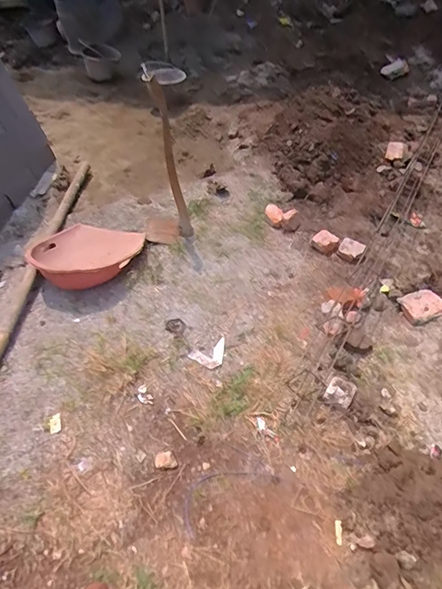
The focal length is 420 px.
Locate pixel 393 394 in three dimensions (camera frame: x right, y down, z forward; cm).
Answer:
(55.2, 31.8, 135.5)

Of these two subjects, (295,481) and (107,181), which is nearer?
(295,481)

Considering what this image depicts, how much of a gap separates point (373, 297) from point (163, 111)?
1010 mm

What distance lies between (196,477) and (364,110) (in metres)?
1.91

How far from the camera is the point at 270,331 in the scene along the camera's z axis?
1.48 meters

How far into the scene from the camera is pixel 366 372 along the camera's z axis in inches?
55.59

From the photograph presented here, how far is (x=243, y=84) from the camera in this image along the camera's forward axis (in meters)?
2.57

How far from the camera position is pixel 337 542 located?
3.656 ft

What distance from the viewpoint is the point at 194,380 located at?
140.4 centimetres

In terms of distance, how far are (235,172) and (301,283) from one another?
2.562 feet

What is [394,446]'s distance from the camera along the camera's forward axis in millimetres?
1266

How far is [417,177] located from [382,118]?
0.55 m

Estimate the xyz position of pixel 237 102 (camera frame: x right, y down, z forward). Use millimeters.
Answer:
(94, -1100, 2435)

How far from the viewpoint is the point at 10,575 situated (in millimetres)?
1087

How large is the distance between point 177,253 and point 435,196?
3.965 feet

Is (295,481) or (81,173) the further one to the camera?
(81,173)

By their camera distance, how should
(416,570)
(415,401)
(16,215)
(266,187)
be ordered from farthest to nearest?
(266,187) → (16,215) → (415,401) → (416,570)

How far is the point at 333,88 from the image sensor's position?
85.73 inches

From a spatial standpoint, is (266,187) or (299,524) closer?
(299,524)

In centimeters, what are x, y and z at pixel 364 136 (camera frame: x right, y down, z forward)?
(70.1, -77.2, 206.9)

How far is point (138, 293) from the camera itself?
1.57m

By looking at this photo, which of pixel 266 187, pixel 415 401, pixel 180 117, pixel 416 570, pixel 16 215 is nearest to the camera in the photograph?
pixel 416 570

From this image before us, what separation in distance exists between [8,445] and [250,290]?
94.1cm
